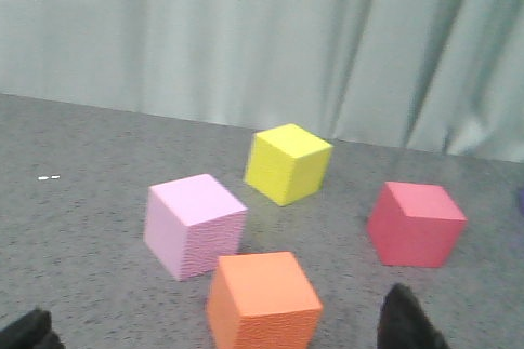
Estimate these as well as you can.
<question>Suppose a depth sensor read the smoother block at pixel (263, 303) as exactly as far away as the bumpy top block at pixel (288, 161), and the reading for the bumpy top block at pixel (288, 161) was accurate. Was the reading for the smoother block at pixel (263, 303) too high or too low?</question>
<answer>Too high</answer>
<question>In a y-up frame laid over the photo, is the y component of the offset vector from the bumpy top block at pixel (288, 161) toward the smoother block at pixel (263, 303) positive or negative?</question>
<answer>Negative</answer>
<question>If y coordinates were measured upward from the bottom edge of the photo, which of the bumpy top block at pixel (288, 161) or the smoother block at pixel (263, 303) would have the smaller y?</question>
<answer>The smoother block</answer>
